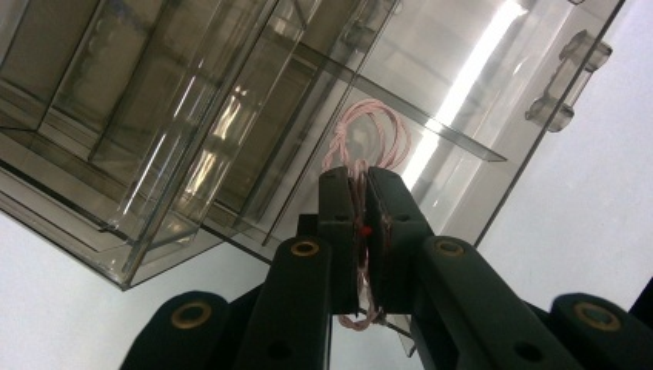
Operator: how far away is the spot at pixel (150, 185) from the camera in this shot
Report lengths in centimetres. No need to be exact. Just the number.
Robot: 8
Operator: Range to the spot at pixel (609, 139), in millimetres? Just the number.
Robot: 162
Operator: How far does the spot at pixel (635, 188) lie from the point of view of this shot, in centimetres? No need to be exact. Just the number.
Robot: 16
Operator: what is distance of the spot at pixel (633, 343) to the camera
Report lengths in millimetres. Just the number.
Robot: 52
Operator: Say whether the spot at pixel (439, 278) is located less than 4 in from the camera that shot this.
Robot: yep
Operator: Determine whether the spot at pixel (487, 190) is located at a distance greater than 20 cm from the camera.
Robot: nope
